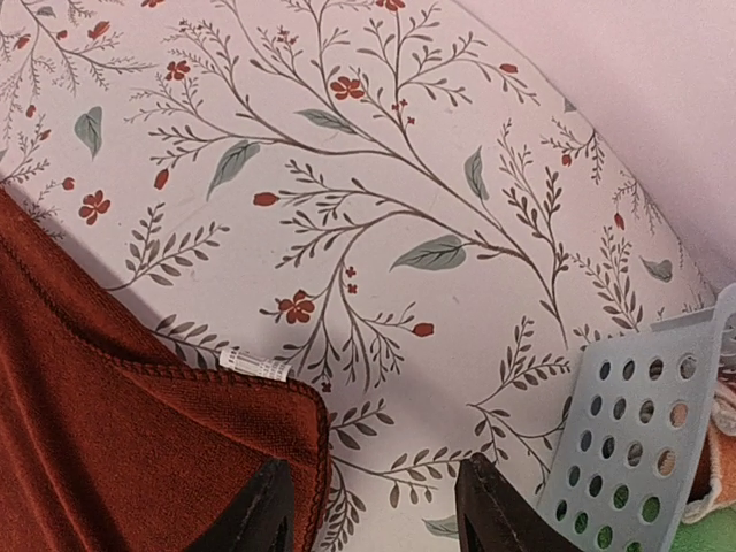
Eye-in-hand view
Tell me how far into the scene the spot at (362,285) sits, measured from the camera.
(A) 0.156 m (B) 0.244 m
(A) 0.156 m
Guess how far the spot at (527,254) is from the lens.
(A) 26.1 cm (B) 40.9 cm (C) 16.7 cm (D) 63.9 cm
(C) 16.7 cm
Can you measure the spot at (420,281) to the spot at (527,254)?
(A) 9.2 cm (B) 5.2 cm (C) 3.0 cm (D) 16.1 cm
(B) 5.2 cm
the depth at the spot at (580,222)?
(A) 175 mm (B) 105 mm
(A) 175 mm
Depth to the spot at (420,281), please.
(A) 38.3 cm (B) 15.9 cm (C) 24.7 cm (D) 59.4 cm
(B) 15.9 cm
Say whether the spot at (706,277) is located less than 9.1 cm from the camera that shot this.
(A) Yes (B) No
(B) No
